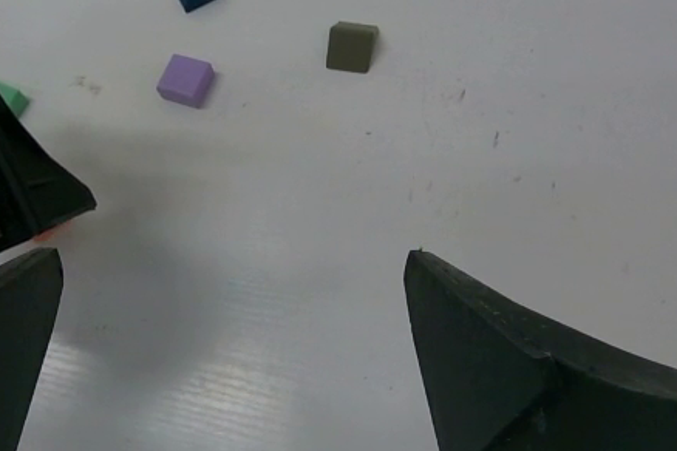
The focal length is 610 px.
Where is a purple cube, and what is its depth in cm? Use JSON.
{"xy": [186, 82], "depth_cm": 41.2}
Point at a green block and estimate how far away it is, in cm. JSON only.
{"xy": [351, 40], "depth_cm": 40.5}
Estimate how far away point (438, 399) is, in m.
0.12
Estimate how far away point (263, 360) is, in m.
0.35
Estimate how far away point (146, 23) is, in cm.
45.7
